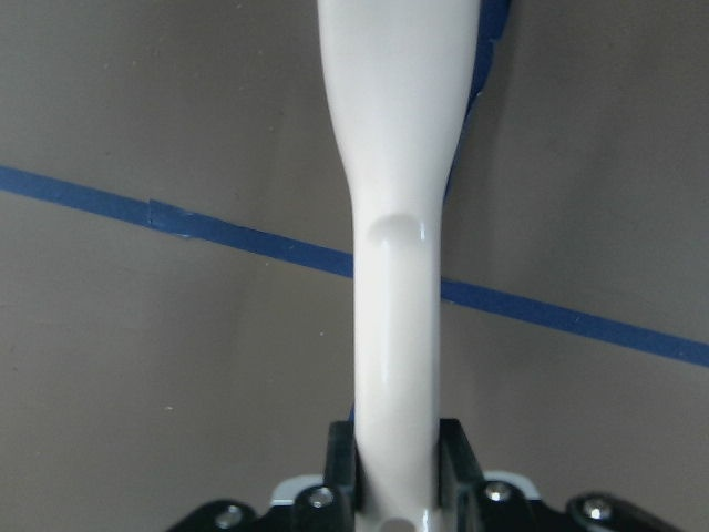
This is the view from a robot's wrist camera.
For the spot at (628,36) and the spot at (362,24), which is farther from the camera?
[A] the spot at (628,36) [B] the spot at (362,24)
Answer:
A
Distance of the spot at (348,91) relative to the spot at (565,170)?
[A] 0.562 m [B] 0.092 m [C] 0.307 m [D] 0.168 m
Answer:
B
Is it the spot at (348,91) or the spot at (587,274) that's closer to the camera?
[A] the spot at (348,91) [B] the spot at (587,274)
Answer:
A
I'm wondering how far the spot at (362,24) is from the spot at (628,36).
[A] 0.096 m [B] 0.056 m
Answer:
A
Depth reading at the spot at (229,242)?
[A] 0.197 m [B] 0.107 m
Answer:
A
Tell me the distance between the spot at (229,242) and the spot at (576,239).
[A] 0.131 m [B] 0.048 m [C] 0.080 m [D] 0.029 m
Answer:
A
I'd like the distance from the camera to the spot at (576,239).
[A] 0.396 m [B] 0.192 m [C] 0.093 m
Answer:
B
